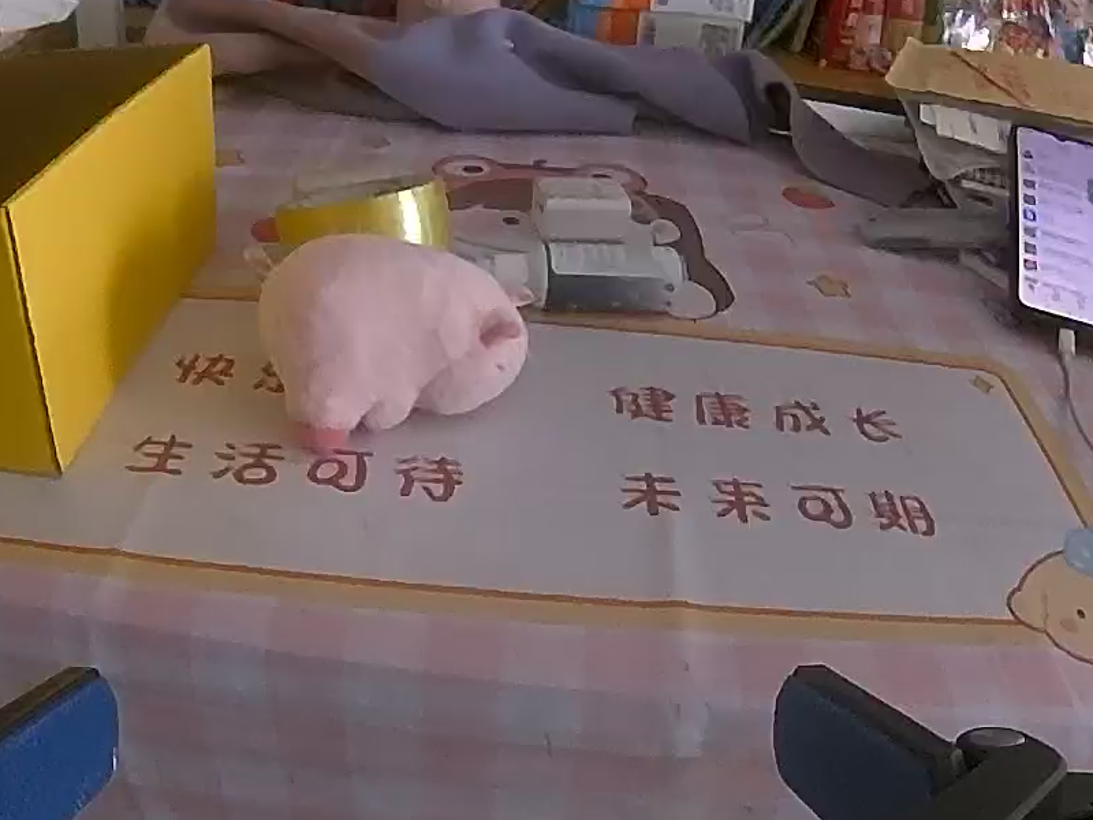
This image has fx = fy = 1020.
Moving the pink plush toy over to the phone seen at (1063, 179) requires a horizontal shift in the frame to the right.
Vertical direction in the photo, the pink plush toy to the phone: up.
